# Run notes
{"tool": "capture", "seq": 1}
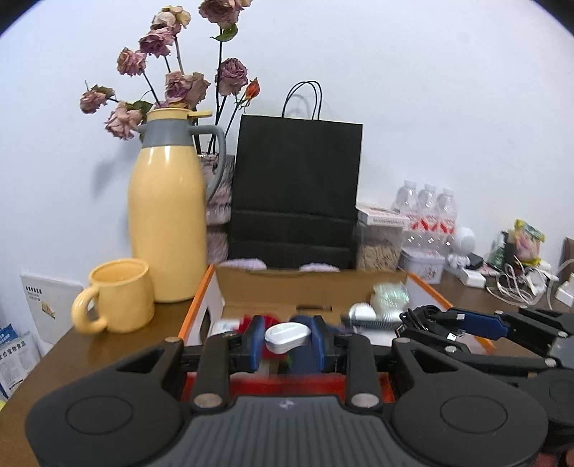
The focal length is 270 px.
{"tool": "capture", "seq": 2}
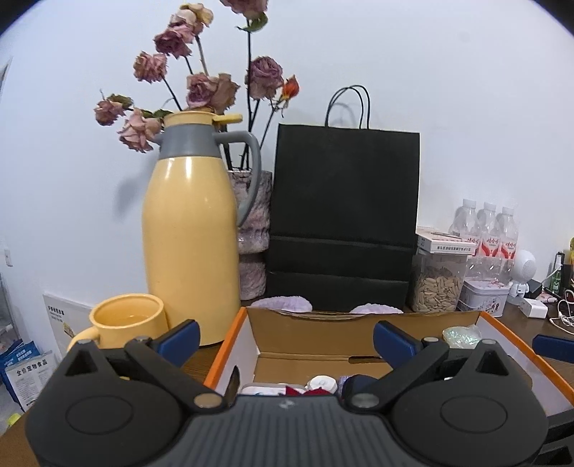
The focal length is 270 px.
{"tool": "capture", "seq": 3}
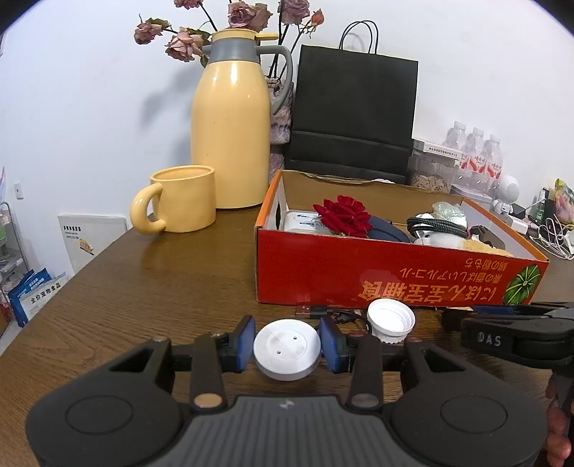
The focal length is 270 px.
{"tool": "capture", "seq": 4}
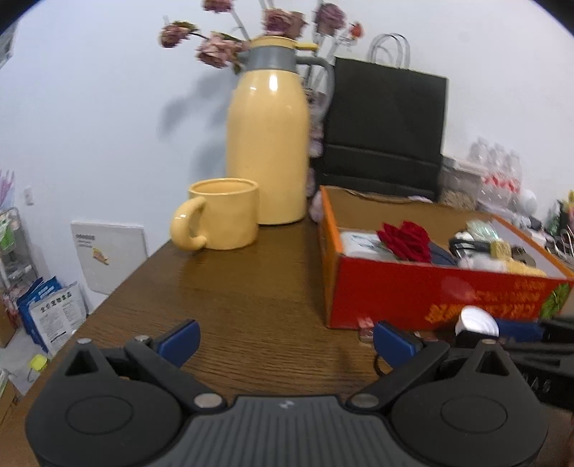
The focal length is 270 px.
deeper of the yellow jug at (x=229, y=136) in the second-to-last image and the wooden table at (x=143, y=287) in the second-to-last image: the yellow jug
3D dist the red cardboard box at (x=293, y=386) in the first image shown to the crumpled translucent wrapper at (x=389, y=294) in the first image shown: 9.9 inches
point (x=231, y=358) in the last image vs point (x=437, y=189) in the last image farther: point (x=437, y=189) in the last image
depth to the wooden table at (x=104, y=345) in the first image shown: 11.1 inches
